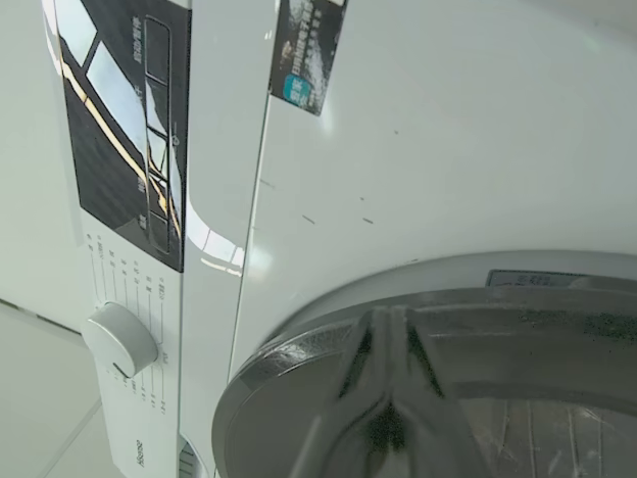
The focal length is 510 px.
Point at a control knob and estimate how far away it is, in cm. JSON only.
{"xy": [121, 340], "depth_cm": 36.6}
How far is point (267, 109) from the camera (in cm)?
23.3
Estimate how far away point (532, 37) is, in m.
0.188
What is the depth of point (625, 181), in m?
0.211
